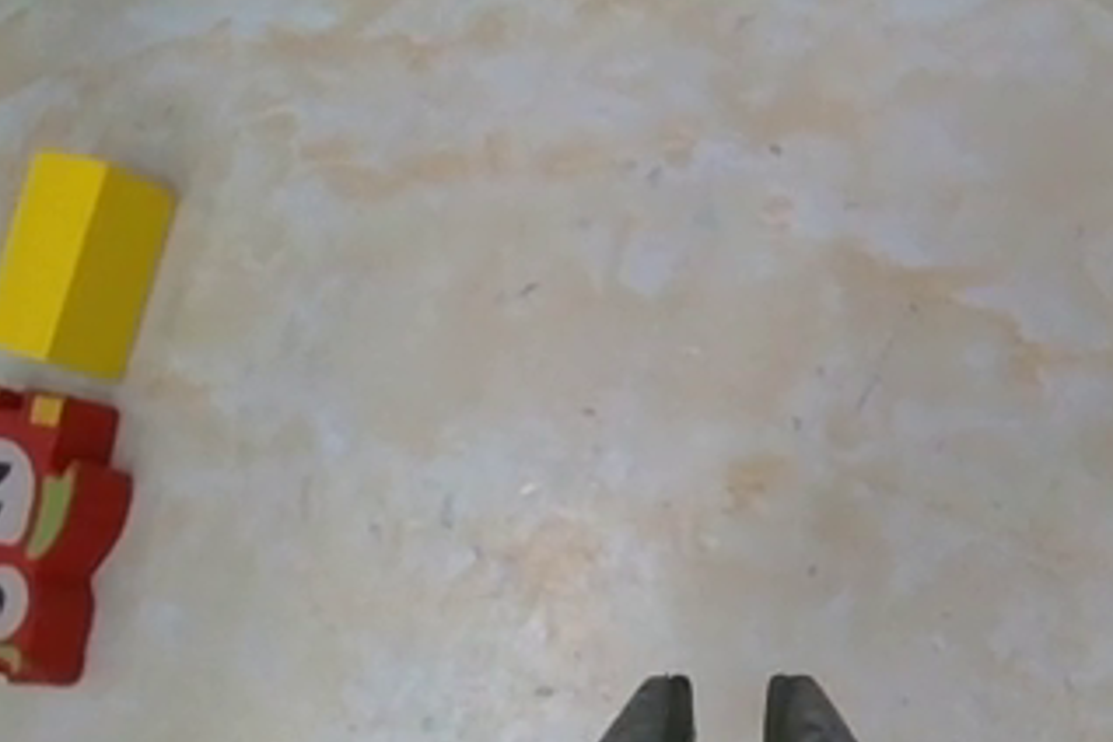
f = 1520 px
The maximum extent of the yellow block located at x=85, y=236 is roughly 5 centimetres.
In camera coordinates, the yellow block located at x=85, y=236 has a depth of 36 centimetres.
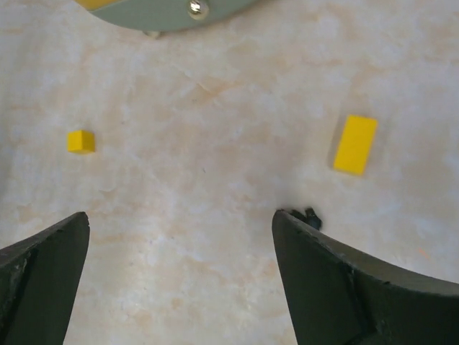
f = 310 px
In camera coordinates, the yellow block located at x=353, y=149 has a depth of 28 centimetres.
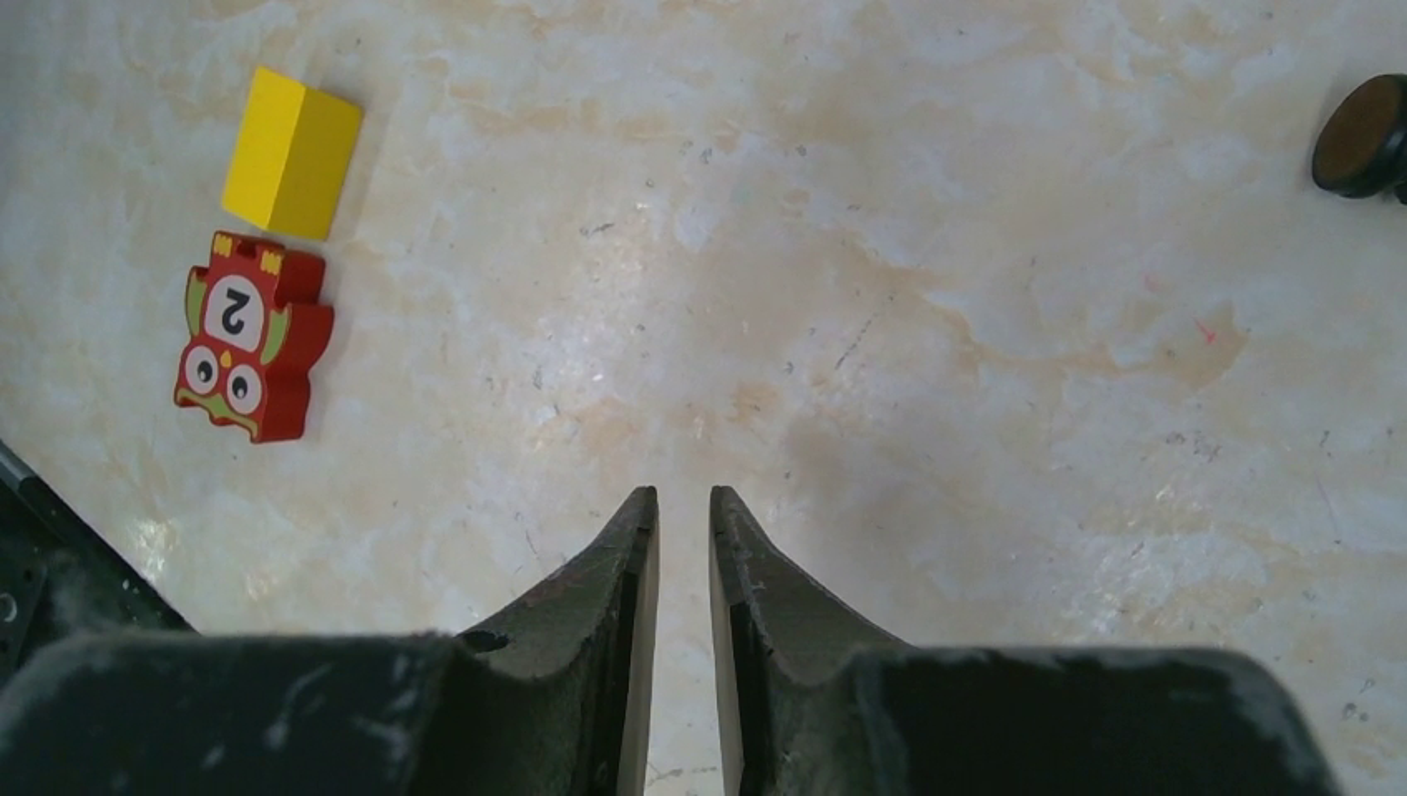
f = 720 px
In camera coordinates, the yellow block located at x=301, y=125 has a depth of 24 centimetres.
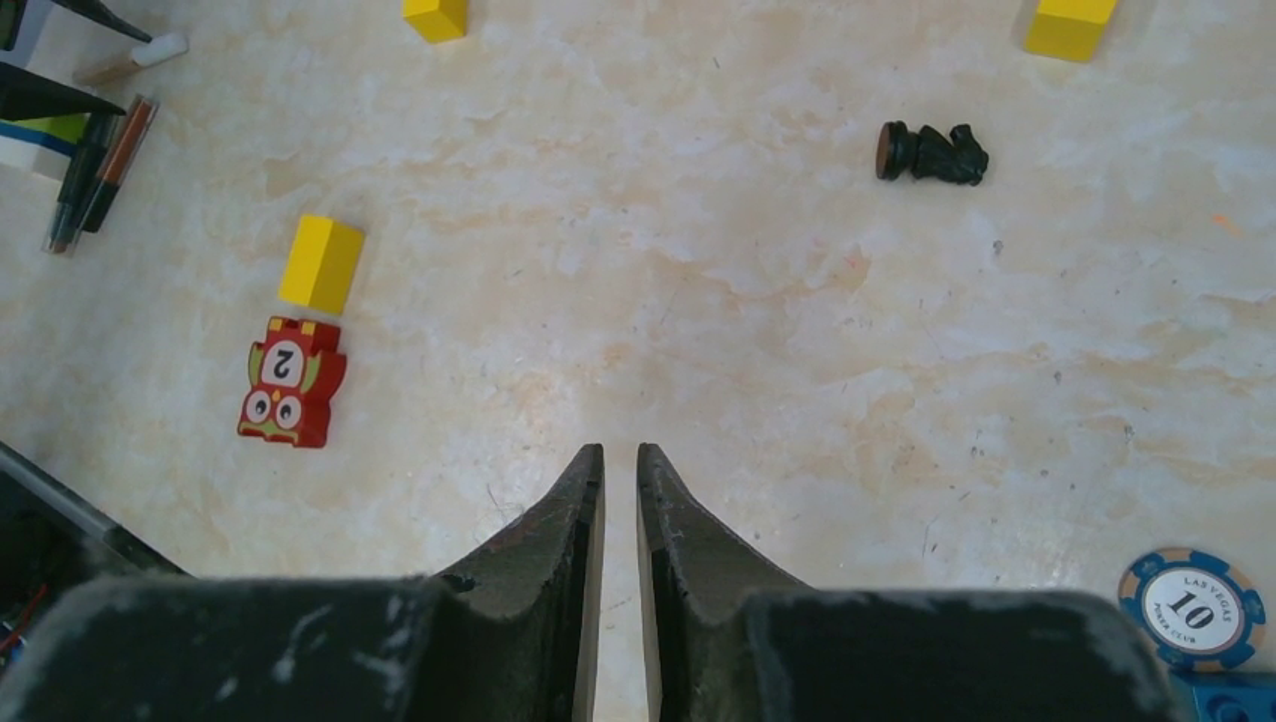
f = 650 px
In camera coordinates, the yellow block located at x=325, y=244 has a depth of 35 centimetres.
